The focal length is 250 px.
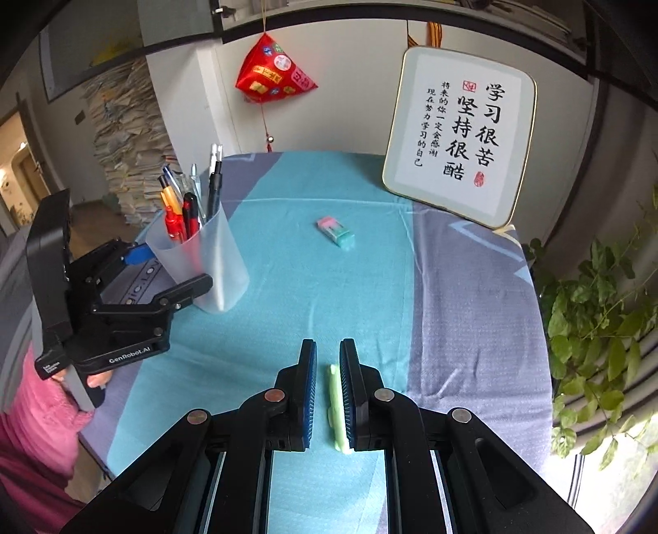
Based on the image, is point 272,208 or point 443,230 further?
point 272,208

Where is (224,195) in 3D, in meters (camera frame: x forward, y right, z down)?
(0.384, -0.172, -0.143)

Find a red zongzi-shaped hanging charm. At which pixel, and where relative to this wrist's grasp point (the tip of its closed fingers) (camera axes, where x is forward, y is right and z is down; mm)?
[273,74], offset (288, -120, -494)

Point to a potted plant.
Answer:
(596, 327)

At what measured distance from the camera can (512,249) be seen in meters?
0.256

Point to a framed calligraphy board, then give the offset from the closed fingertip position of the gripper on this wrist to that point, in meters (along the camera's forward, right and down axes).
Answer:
(461, 135), offset (0.126, 0.173, -0.225)

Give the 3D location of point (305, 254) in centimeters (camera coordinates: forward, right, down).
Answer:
(27.7, -2.3, -2.8)

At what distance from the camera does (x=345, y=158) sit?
430 mm

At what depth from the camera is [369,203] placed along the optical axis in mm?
328

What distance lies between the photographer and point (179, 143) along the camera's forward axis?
0.670 metres

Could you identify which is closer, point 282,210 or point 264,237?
point 264,237

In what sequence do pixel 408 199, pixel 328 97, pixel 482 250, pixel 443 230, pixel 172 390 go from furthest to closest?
pixel 328 97 > pixel 408 199 > pixel 443 230 > pixel 482 250 > pixel 172 390

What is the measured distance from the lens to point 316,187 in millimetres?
366

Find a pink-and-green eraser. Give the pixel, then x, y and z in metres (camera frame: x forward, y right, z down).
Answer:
(335, 231), at (0.284, 0.010, -0.055)

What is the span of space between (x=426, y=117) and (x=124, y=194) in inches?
64.60

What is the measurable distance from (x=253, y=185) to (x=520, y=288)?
1.360 ft

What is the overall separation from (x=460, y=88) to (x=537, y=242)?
42.5 centimetres

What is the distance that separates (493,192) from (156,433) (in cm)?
45.5

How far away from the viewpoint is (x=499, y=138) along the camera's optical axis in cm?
22.8

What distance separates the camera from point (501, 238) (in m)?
0.270

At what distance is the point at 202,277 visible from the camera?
0.618 ft
